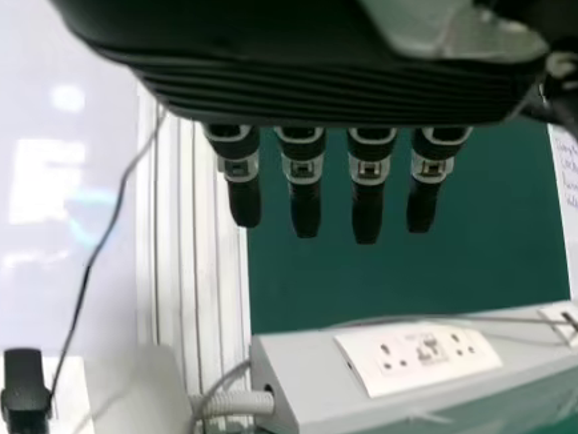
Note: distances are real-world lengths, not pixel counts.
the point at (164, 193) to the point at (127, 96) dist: 9.6 cm
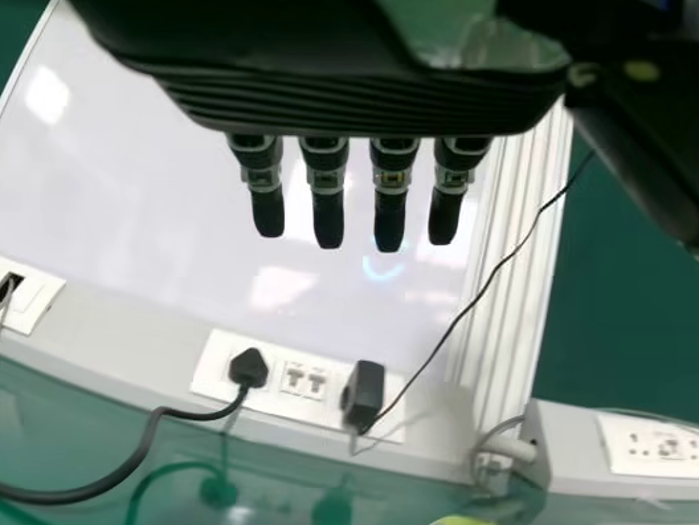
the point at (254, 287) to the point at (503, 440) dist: 29.0 cm
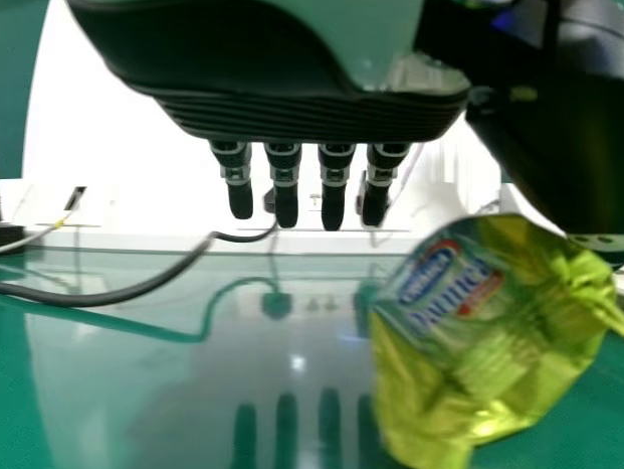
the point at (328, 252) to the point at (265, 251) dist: 6.4 cm
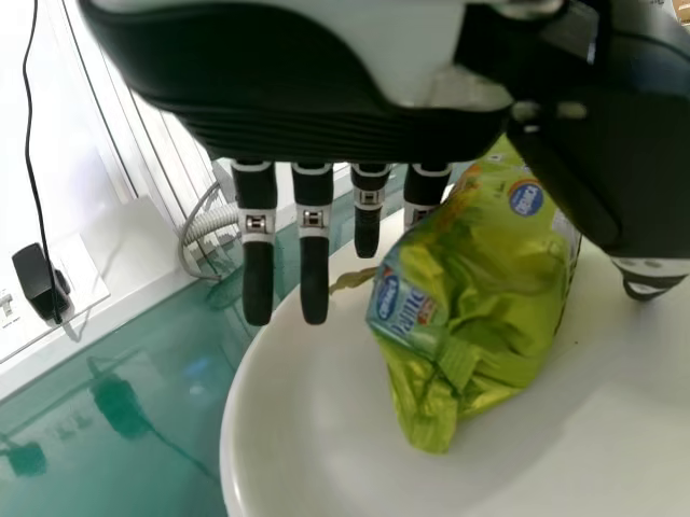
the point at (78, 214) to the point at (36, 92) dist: 12.9 cm
